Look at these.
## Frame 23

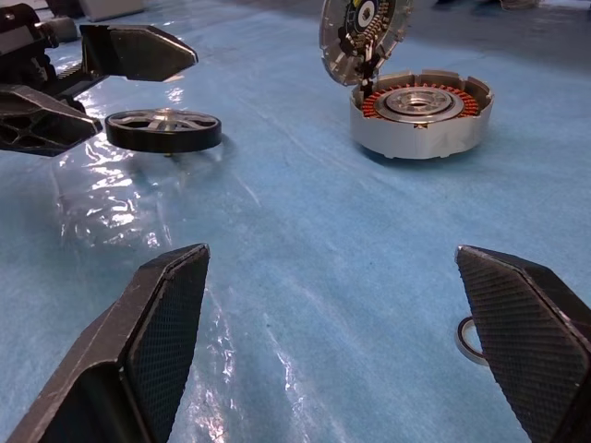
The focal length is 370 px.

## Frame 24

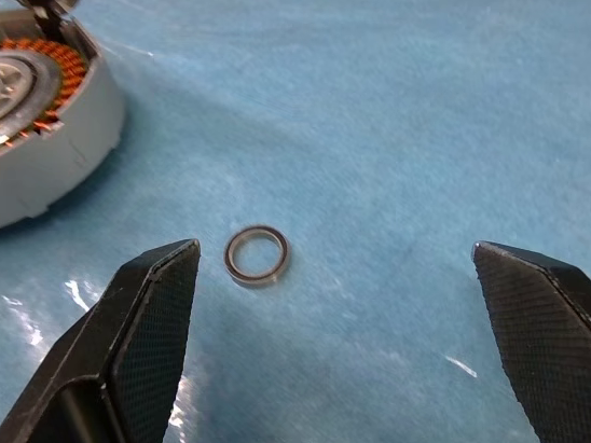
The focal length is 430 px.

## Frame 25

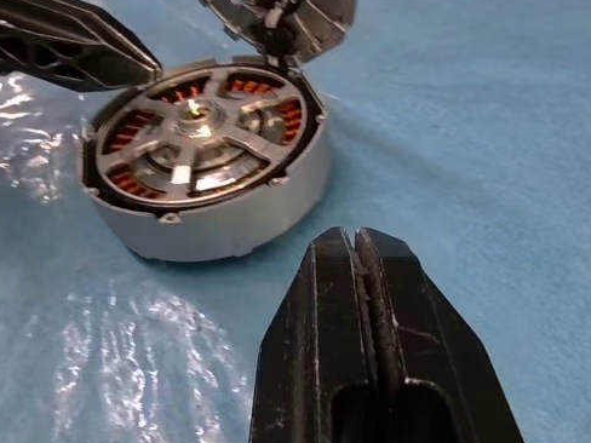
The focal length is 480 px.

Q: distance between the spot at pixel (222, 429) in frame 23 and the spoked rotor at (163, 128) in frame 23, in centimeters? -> 19
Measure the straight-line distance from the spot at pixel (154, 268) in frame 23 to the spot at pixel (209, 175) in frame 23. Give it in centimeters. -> 20
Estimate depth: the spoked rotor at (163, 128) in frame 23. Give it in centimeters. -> 25
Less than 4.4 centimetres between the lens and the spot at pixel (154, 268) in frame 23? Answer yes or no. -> No
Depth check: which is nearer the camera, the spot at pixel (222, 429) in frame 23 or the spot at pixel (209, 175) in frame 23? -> spot at pixel (222, 429) in frame 23
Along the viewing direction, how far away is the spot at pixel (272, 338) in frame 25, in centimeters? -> 7
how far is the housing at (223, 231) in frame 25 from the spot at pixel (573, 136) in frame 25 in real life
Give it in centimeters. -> 15
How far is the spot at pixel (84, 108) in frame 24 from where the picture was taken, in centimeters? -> 14
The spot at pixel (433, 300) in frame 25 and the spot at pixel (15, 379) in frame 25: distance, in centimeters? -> 15
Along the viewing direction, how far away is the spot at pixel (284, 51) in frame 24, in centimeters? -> 20
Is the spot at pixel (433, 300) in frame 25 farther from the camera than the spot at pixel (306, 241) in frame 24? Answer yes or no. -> No
